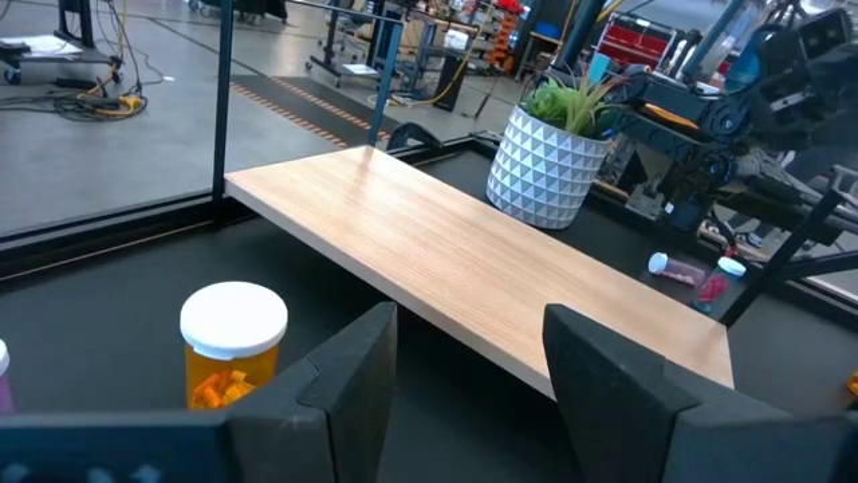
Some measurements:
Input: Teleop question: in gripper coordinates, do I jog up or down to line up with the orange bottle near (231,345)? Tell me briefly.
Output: It's down.
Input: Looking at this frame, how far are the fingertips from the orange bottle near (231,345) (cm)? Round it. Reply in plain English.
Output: Straight-line range from the fingertips to the orange bottle near (231,345): 12 centimetres.
